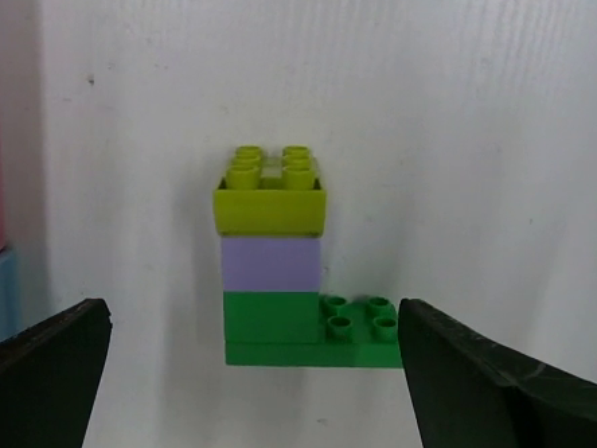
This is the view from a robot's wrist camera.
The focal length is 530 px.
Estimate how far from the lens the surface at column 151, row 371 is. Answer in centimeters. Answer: Roughly 21.6 centimeters
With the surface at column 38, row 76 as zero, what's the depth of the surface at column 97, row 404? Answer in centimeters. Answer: Roughly 4.3 centimeters
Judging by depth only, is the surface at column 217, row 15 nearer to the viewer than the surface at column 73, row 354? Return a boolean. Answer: False
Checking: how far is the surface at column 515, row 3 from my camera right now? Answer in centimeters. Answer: Roughly 17.5 centimeters
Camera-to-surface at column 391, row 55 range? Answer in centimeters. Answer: Roughly 17.9 centimeters
